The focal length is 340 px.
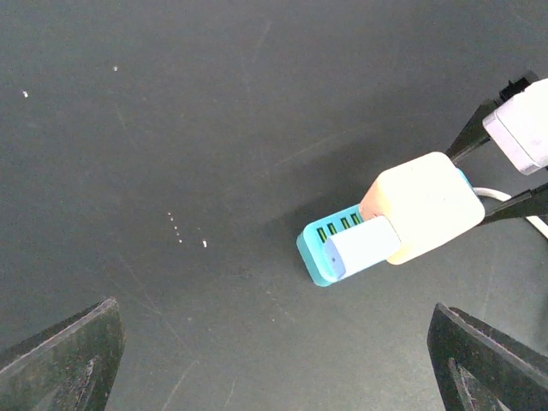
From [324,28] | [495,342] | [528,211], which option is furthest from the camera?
[324,28]

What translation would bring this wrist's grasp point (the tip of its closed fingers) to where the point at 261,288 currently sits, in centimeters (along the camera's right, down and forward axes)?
(-1.3, 3.9, 18.1)

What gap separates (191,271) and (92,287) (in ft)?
0.26

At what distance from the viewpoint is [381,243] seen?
0.23 metres

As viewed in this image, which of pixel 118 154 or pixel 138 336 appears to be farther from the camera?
pixel 118 154

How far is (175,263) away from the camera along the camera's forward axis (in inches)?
10.91

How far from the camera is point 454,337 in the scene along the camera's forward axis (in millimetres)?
81

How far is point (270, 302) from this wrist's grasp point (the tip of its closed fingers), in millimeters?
185

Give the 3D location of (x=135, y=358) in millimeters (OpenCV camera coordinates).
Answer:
(-107, 120, 251)

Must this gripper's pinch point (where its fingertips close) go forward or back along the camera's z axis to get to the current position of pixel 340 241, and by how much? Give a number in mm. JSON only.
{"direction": "forward", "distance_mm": 131}

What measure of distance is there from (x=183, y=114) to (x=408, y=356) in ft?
0.97

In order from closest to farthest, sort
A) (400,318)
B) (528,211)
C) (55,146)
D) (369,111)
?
1. (528,211)
2. (400,318)
3. (55,146)
4. (369,111)

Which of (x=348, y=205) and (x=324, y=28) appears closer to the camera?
(x=348, y=205)

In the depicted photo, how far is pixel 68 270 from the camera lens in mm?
267

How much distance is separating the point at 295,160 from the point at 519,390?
27.0cm

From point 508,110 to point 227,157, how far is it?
0.722ft

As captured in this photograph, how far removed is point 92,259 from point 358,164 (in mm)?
250

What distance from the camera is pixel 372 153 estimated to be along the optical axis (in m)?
0.33

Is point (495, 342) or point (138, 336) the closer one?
point (495, 342)

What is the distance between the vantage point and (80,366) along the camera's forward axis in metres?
0.07

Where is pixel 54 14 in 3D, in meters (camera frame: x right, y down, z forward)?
(-0.235, -0.196, 0.351)

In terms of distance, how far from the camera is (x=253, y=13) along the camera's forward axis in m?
0.38

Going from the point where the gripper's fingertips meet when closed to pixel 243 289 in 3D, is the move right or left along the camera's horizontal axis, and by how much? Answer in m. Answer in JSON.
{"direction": "left", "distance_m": 0.028}

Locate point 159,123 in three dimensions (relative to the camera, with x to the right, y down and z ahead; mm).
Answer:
(-111, -74, 319)

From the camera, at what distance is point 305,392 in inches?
9.99

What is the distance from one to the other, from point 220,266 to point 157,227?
2.51 inches

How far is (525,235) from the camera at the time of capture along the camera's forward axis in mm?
313
